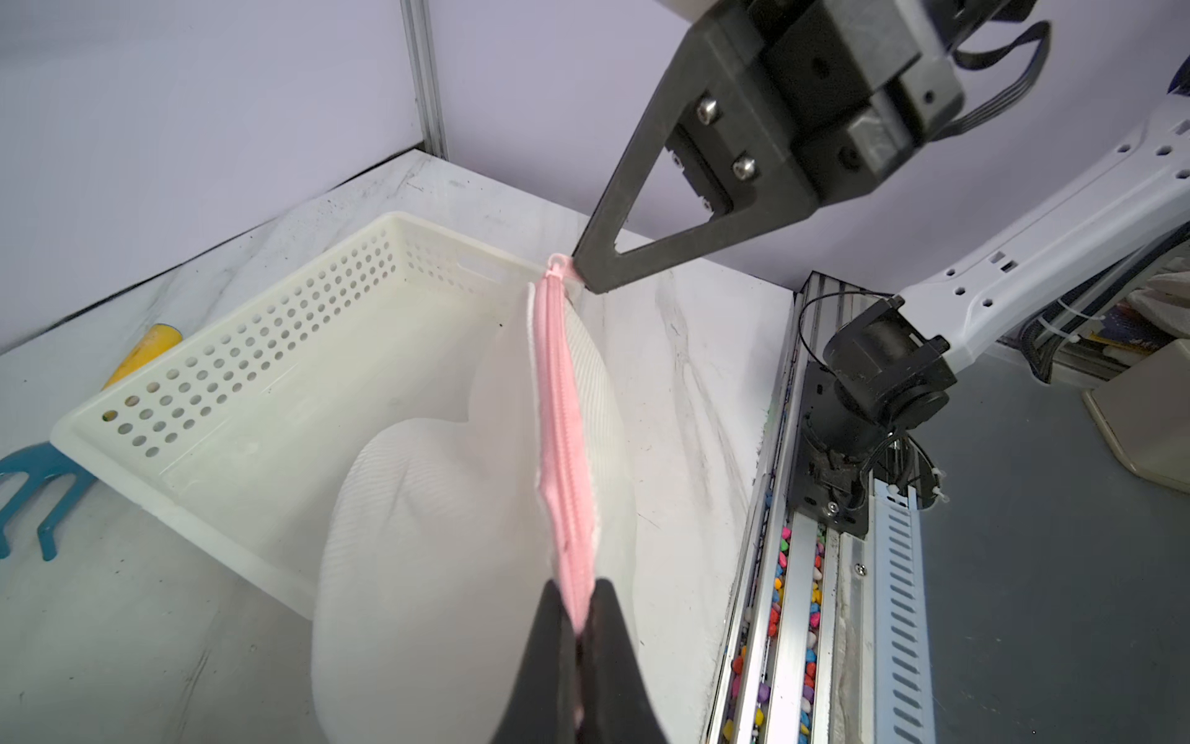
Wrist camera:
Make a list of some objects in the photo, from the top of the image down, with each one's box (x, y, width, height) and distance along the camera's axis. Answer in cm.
1. white plastic basket: [51, 213, 491, 405], 37.8 cm
2. yellow plastic handle: [104, 324, 78, 65], 41.4 cm

